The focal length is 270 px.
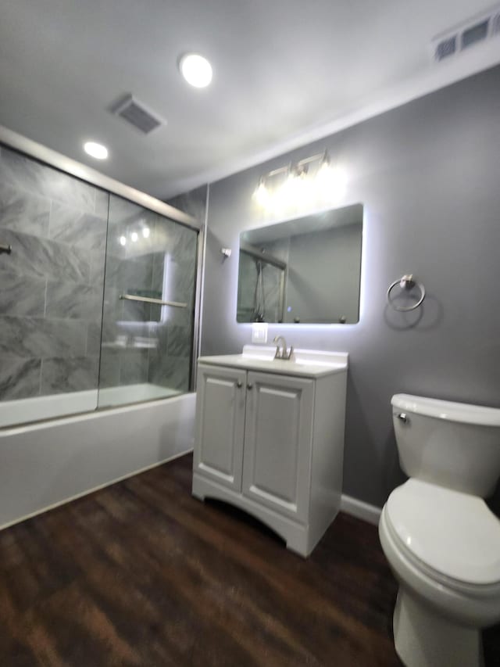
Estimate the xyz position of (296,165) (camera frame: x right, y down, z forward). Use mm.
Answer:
(305, -1101, 1762)

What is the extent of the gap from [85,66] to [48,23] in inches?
7.8

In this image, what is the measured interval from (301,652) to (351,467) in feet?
2.75

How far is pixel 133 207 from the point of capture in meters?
2.03

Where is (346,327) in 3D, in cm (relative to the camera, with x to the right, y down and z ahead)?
(57, -4, 158)

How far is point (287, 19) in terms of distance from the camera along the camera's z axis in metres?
1.12

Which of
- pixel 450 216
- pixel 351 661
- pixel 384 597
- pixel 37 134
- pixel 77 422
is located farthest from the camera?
pixel 37 134

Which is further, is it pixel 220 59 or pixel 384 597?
pixel 220 59

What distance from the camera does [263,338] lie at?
192 cm

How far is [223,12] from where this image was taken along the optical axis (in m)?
1.10

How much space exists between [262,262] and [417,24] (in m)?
1.32

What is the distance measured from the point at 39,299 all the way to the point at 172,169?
1.47 m

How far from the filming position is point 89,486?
5.14 feet

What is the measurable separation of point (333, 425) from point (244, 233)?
1.51 m

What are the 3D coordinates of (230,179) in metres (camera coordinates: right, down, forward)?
(-0.16, -1.24, 2.17)

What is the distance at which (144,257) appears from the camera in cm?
247

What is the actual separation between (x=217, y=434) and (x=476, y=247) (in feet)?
5.14

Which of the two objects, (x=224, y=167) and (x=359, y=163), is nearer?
(x=359, y=163)

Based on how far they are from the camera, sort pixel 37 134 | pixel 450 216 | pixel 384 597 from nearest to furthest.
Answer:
pixel 384 597 → pixel 450 216 → pixel 37 134

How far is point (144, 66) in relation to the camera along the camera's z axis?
4.42ft

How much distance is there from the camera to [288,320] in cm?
184

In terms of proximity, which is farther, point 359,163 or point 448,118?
point 359,163

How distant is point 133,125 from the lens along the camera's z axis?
1748 millimetres
